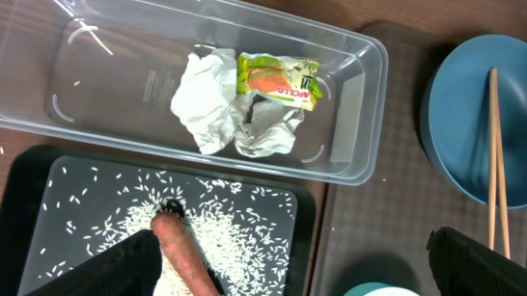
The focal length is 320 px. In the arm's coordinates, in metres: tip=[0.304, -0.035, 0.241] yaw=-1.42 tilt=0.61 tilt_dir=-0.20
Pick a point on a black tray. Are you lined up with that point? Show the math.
Black tray: pixel (27, 178)
Going straight down, the gripper lands at: (238, 190)
Error right in the image ≈ -0.193 m
Error up in the image ≈ 0.012 m
Image right, in the arm's axes = (cos(yaw), sin(yaw)) = (cos(-1.42), sin(-1.42)) = (0.150, -0.989)
Image up, in the arm's axes = (-sin(yaw), cos(yaw)) = (0.989, 0.150)
Move = error right × image right + error up × image up = -0.193 × (0.150, -0.989) + 0.012 × (0.989, 0.150) = (-0.017, 0.193) m
New position = tip + move = (0.304, -0.035) + (-0.017, 0.193) = (0.287, 0.158) m
Length of the move = √((-0.017)² + 0.193²) = 0.194 m
Lined up (within 0.02 m)? 0.194 ≥ 0.02, so no
